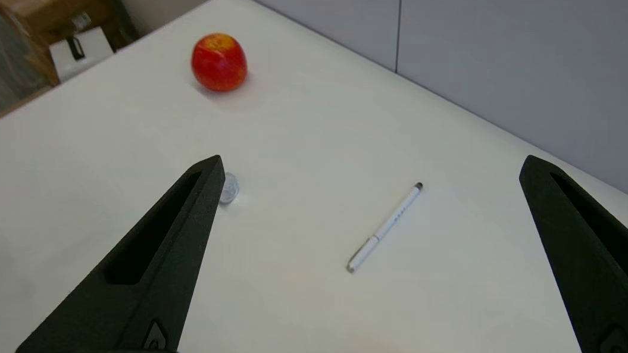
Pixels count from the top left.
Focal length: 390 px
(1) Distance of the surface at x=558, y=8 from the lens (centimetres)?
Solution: Roughly 35.9 cm from the viewpoint.
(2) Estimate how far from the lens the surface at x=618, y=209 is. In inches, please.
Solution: It's 16.4 in away.
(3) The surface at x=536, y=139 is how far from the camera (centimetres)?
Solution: I'd say 47.5 cm.
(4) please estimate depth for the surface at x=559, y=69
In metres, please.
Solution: About 0.396 m from the camera.
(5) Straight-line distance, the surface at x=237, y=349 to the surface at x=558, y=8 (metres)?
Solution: Roughly 0.454 m in a straight line.
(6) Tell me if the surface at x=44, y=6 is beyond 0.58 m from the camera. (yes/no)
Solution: yes
